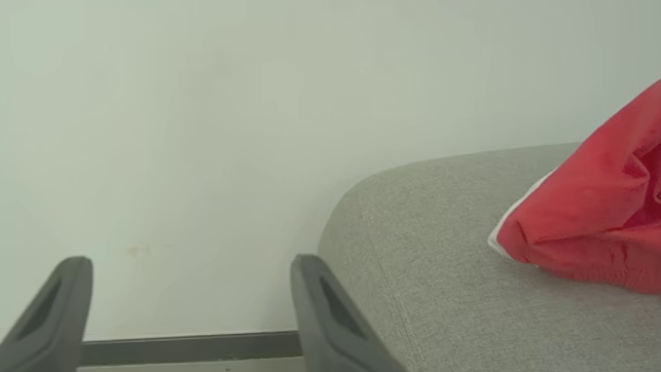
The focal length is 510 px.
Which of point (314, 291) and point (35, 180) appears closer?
point (314, 291)

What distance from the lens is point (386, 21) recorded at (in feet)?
1.861

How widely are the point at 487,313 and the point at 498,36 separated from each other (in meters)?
0.349

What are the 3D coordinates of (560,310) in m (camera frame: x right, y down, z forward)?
(0.134, 0.075, 0.326)

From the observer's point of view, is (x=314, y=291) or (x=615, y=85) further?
(x=615, y=85)

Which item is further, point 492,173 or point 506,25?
point 506,25

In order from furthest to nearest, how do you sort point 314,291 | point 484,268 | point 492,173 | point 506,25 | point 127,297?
point 127,297, point 506,25, point 492,173, point 484,268, point 314,291

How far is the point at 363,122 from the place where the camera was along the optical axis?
2.008ft

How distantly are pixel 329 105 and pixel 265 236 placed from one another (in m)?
0.187

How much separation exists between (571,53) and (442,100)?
0.130 meters

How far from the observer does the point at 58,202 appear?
612 millimetres

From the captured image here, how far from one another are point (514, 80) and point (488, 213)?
23.2 cm

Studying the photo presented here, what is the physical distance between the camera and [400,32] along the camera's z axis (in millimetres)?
575

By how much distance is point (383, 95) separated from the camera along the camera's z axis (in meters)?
0.601

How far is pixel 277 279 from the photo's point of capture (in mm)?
699

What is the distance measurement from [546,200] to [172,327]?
0.574 m

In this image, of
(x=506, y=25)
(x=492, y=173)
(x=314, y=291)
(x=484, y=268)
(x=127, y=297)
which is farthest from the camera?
(x=127, y=297)

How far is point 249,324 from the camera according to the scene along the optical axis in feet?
2.408

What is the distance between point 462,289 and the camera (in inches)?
14.12

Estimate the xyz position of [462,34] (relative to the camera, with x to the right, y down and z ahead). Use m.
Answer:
(0.129, -0.152, 0.582)

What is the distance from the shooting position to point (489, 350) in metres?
0.309

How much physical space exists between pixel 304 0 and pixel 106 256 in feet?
1.343

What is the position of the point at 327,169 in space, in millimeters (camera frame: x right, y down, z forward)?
(-5, -20, 634)
